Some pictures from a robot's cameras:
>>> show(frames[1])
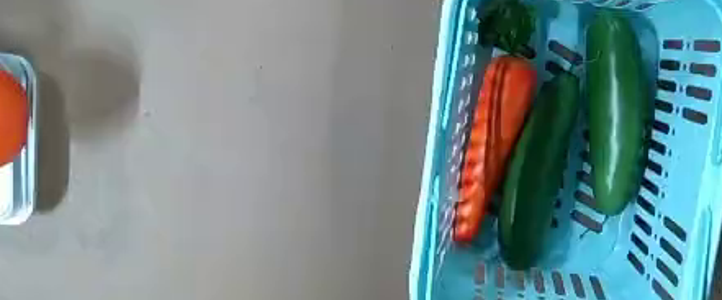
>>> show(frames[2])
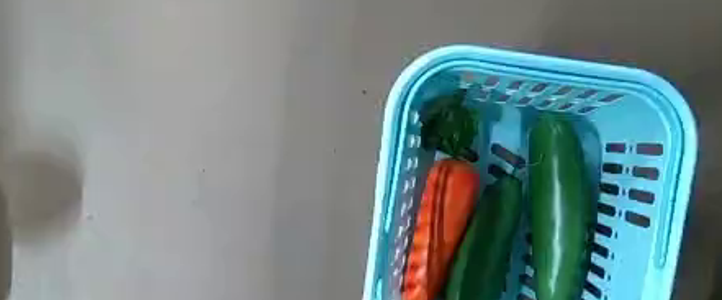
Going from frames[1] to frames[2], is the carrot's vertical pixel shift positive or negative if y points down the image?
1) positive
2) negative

1) positive

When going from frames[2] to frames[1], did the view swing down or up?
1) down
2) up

1) down

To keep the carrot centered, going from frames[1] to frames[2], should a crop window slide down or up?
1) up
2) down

2) down

